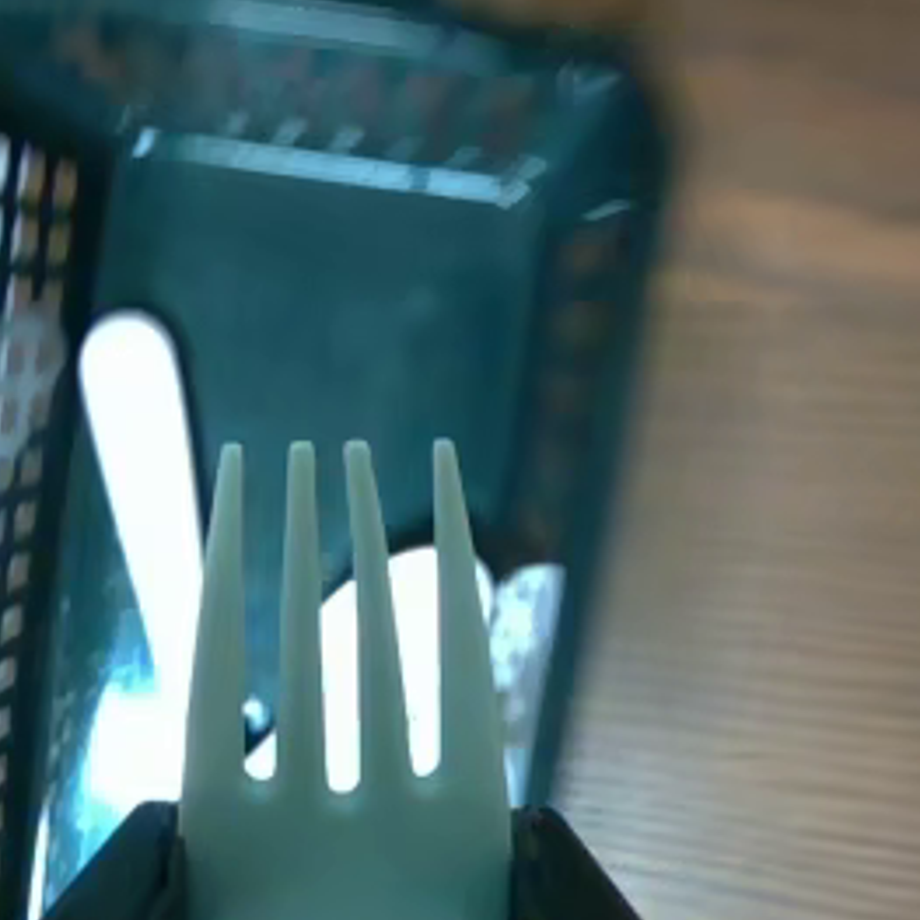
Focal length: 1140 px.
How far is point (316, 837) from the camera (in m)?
0.09
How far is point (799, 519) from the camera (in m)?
0.26
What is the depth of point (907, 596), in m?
0.26
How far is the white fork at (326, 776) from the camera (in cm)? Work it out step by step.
True size ≈ 2.5 cm
Endpoints: (182, 779), (500, 774)
Size in pixels = √((500 - 182)² + (779 - 774)²) = 318 px
Depth = focal length × true size / size in pixels = 1140 × 2.5 / 318 = 9.0 cm
